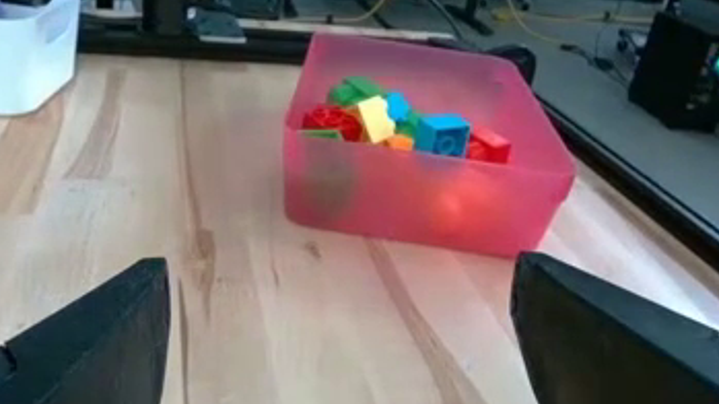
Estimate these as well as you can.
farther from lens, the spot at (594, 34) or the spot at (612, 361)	the spot at (594, 34)
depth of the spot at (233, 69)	70.1 centimeters
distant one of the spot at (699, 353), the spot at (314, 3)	the spot at (314, 3)
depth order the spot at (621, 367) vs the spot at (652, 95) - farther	the spot at (652, 95)
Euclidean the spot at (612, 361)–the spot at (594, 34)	487.4 centimeters
